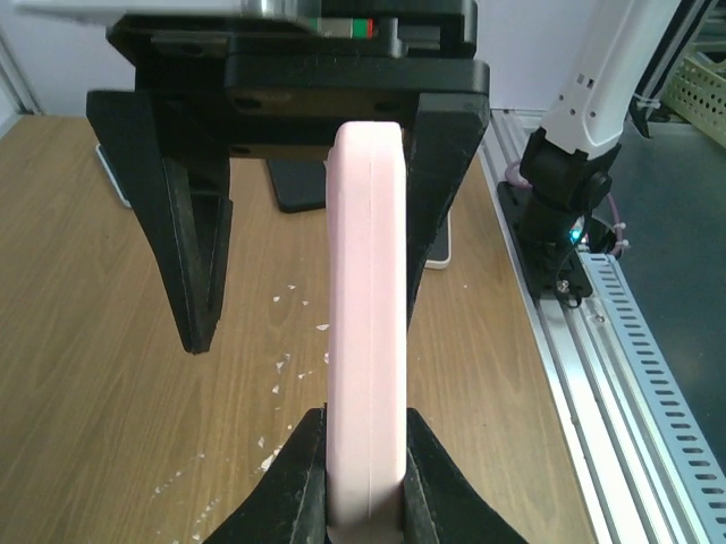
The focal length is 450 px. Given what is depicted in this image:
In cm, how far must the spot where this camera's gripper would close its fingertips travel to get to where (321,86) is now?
8.7

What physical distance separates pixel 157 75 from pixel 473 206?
510 mm

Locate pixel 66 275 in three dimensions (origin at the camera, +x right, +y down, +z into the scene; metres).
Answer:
(-0.321, -0.001, 0.480)

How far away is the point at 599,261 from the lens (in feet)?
1.77

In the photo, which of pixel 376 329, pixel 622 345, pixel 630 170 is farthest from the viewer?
pixel 630 170

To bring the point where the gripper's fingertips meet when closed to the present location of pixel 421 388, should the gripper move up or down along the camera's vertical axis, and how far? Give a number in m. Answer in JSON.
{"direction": "down", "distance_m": 0.070}

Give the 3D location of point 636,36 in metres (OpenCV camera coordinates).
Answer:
(0.217, -0.189, 0.346)

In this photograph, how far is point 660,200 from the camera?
0.62 metres

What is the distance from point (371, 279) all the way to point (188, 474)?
35.5 cm

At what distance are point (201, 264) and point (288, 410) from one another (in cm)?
28.2

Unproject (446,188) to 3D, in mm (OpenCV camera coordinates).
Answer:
(23, -24, 121)

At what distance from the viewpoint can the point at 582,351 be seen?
0.45 meters

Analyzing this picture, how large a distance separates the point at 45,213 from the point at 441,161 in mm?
590

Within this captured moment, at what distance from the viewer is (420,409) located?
402 mm

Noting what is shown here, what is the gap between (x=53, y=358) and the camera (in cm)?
41.5

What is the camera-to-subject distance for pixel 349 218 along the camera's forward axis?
7.3 cm

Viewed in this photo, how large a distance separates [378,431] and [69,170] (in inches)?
26.96

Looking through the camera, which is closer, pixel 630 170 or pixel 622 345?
pixel 622 345

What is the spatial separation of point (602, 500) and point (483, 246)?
0.954ft

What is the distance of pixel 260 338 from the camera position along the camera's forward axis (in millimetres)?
443

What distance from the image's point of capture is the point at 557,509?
13.92 inches

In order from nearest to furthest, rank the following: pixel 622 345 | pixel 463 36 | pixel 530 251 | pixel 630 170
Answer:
pixel 463 36 < pixel 622 345 < pixel 530 251 < pixel 630 170

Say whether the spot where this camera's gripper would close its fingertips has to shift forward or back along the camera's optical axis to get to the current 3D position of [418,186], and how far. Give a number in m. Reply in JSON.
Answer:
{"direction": "forward", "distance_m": 0.026}

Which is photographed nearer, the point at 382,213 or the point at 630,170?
the point at 382,213

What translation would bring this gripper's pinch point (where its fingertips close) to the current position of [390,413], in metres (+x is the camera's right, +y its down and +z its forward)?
(0.004, -0.014, -0.028)

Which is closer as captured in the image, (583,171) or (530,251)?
(583,171)

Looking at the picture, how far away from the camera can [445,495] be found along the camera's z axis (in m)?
0.06
